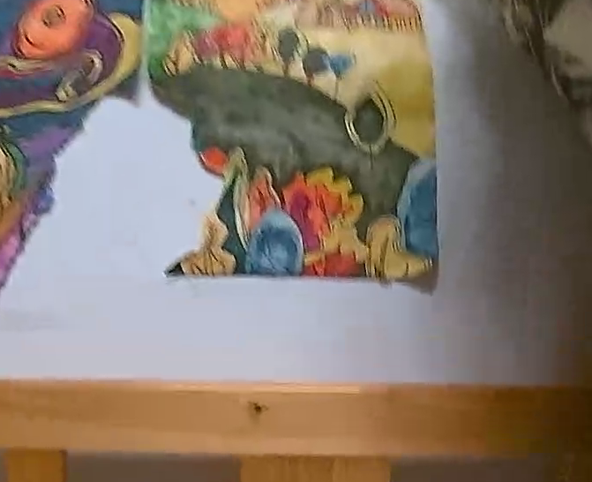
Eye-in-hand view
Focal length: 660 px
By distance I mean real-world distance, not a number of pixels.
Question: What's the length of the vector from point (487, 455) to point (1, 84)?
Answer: Approx. 547 mm.

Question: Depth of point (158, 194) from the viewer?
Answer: Approx. 578 mm.

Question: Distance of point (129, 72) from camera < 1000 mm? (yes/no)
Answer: Yes.

